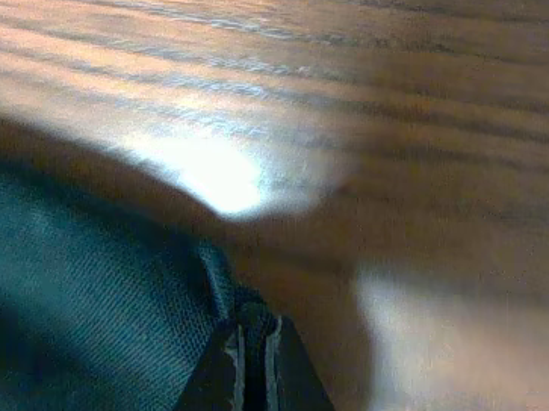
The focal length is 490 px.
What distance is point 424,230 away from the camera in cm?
10.4

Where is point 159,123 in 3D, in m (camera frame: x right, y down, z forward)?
(-0.026, -0.018, 0.108)

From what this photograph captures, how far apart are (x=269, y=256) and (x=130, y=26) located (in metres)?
0.059

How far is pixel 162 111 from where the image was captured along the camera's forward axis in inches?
4.22

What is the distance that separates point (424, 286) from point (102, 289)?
7.1 centimetres

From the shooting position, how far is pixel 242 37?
0.099 m

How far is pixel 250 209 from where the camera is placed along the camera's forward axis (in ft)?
0.361

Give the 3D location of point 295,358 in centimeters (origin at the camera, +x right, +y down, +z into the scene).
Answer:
(0.3, 2.5, 8.0)

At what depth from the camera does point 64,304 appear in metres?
0.115

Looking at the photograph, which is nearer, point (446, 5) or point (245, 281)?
point (446, 5)

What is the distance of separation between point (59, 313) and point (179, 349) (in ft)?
0.105

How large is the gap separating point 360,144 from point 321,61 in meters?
0.019

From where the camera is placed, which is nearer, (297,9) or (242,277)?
(297,9)

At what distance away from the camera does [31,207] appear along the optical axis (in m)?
0.112

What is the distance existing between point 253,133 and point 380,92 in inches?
1.09

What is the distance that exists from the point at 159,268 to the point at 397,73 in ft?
0.212

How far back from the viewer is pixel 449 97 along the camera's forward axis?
0.095 m

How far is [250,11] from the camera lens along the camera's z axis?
97 mm

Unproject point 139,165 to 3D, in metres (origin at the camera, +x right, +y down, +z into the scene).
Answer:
(-0.031, -0.009, 0.112)

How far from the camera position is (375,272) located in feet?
0.358

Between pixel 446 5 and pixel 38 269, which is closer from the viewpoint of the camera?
pixel 446 5
